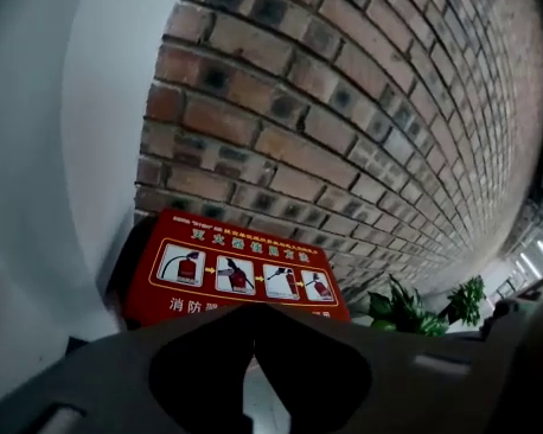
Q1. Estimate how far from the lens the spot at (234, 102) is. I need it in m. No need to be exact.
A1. About 0.24 metres from the camera.

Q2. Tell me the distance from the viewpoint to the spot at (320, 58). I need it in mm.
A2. Close to 224 millimetres.

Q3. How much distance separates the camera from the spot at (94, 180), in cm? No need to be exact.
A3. It's about 15 centimetres away.

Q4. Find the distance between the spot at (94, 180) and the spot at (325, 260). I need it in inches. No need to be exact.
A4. Approximately 17 inches.

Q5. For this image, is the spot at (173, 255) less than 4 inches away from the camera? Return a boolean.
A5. false

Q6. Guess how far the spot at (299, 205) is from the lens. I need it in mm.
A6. 402 millimetres from the camera.

